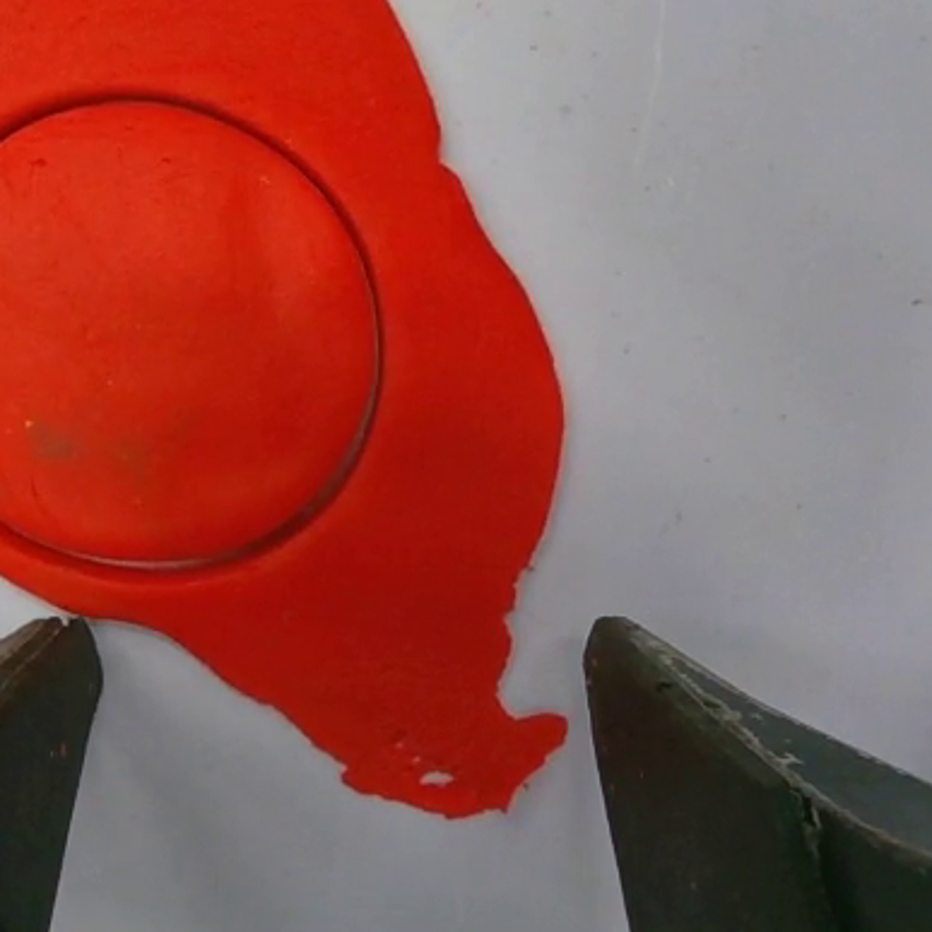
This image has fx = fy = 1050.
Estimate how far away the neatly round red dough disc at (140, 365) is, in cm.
14.3
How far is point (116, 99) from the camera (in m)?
0.142
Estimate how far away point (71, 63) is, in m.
0.140
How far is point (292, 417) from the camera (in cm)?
14.6
